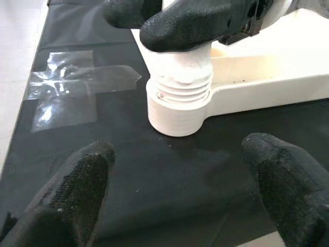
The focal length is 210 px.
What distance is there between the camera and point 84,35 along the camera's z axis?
12.80 inches

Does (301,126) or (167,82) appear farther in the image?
(301,126)

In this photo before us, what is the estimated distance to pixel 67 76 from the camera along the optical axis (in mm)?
245

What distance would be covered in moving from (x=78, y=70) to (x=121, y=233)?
201 millimetres

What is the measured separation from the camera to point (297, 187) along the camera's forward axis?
0.205 ft

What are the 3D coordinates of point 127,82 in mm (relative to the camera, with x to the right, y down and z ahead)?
(-45, -48, 247)

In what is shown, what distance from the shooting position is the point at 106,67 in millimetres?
268

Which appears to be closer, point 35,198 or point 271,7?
point 35,198

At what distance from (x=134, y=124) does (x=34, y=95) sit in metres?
0.11

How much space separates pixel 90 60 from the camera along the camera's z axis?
27.5 cm

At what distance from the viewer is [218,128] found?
20.0cm

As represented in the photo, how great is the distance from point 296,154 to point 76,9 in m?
0.46

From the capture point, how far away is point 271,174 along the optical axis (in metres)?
0.07

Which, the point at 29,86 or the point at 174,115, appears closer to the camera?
the point at 174,115

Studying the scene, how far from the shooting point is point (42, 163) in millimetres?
160

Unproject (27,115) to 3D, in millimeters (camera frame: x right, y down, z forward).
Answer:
(-130, -7, 194)

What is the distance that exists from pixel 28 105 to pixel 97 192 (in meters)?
0.17

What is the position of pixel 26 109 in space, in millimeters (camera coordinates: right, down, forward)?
(-134, -13, 200)

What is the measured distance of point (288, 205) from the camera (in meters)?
0.07

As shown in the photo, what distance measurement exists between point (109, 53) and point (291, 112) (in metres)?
0.24

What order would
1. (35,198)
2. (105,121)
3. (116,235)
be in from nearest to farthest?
(35,198) → (116,235) → (105,121)

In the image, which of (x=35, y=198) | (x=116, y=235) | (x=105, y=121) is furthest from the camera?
(x=105, y=121)
